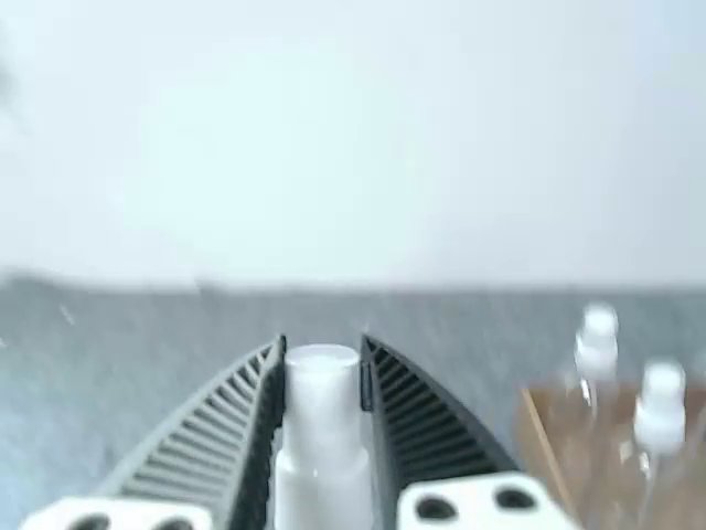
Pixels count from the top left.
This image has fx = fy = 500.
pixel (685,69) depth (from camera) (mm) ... 485
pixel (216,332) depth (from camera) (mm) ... 537
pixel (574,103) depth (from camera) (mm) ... 519
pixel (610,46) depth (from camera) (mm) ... 483
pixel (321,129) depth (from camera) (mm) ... 556
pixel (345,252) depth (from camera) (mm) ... 638
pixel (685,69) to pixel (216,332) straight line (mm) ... 543
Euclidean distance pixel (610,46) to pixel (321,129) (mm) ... 299
